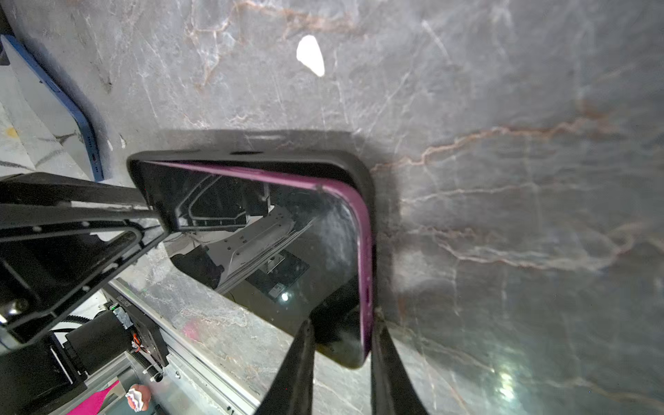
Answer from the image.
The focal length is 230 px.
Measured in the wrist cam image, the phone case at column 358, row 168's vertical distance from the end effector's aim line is 61 millimeters up.
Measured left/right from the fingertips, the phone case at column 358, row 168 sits 7 millimeters to the right.
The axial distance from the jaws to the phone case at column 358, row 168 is 11 millimeters.
